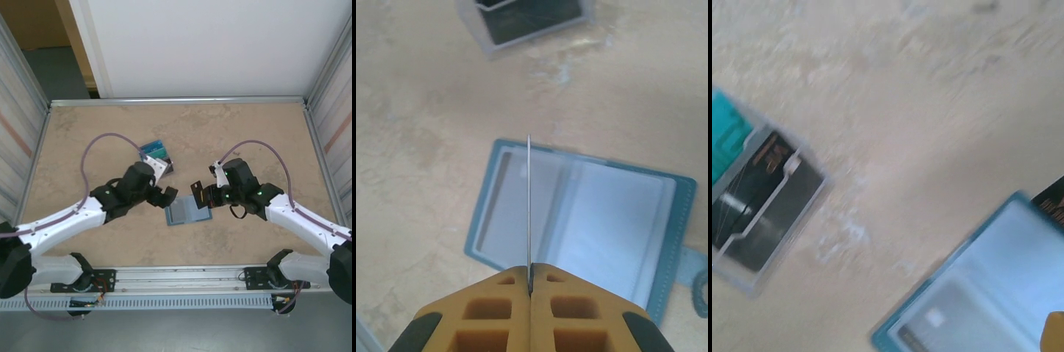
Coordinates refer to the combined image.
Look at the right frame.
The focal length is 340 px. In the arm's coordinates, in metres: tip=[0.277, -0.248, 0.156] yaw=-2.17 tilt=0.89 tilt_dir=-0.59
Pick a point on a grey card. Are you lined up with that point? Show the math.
Grey card: at (958, 335)
Spot straight below the gripper: (871, 350)
Gap right in the picture: about 0.058 m
Gap up in the picture: about 0.009 m
Picture right, in the arm's axes = (cos(yaw), sin(yaw)) = (cos(-2.17), sin(-2.17)) = (-0.564, -0.826)
Picture up, in the arm's axes = (-sin(yaw), cos(yaw)) = (0.826, -0.564)
Move = gap right * picture right + gap up * picture up = 0.058 * (-0.564, -0.826) + 0.009 * (0.826, -0.564) = (-0.025, -0.053) m
Target = tip + move = (0.277, -0.248) + (-0.025, -0.053) = (0.252, -0.301) m
Length of the move = sqrt((-0.025)^2 + (-0.053)^2) = 0.059 m
Lined up (within 0.02 m)? 0.059 >= 0.02, so no
